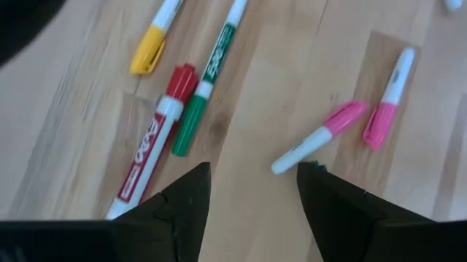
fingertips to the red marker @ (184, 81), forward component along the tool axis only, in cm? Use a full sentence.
Projected onto the approach axis, the distance from the fingertips to the red marker @ (184, 81) comes to 7.2cm.
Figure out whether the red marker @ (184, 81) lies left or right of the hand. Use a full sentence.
The lateral correction needed for the red marker @ (184, 81) is to the left.
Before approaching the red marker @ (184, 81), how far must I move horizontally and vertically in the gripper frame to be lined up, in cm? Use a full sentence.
To center the red marker @ (184, 81) on the tool axis, the gripper moves 4.6cm to the left and 3.3cm up.
